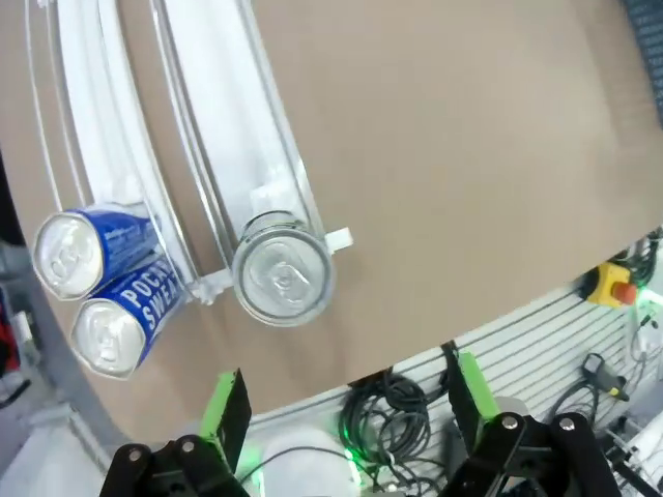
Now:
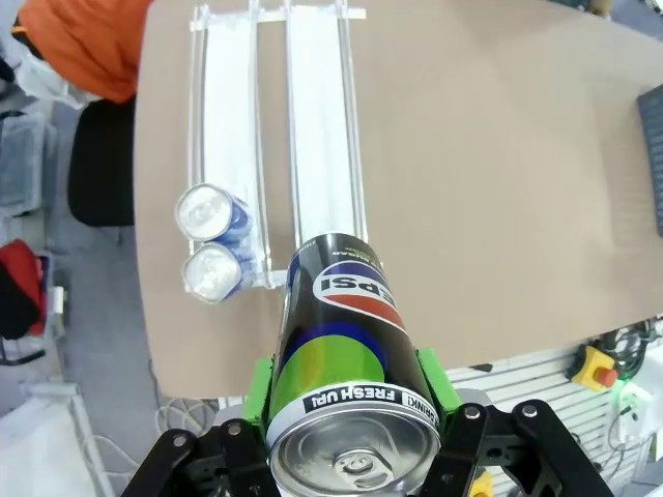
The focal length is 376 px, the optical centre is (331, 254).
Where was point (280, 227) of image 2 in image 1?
[199, 216]
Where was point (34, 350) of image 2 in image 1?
[18, 384]
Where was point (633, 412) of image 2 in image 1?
[653, 320]
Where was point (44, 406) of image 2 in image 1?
[47, 434]
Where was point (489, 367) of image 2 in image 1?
hidden
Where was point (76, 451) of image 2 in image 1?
[92, 470]
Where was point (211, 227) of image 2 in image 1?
[84, 275]
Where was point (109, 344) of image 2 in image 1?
hidden
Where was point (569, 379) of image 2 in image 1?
[583, 298]
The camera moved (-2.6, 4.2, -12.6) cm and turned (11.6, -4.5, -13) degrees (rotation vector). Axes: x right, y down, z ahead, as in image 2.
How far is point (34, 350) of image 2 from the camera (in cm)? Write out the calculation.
Same point in image 1: (18, 384)
Lens distortion: too large to triangulate
Depth ≈ 118.8 cm
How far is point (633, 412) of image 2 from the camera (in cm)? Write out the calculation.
Same point in image 1: (653, 320)
Lens distortion: too large to triangulate
Depth ≈ 60.6 cm
